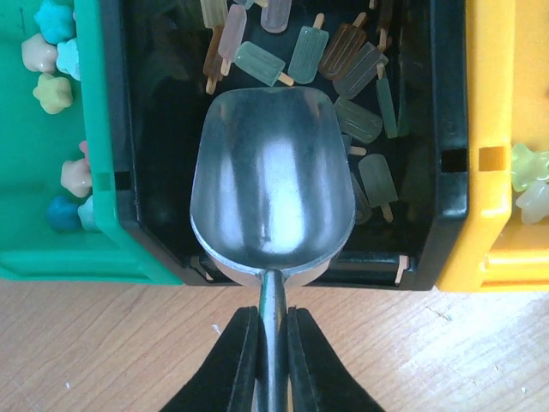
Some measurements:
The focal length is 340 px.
Is the distance from the camera to the spot at pixel (24,198) greater than the distance to the spot at pixel (188,158)? Return a boolean. Answer: true
Find the distance between the spot at pixel (30,52) and the camera. Answer: 0.200 meters
camera to the spot at pixel (481,236) distance pls Answer: 0.105 meters
How far from the spot at pixel (188,158) is the spot at pixel (481,236)? Answer: 0.126 meters
Between the spot at pixel (242,349) and the spot at pixel (472,252), which is further from where the shot was taken? Answer: the spot at pixel (472,252)
Is the spot at pixel (92,30) less than 0.09 meters out from the lens? Return a boolean. Answer: false
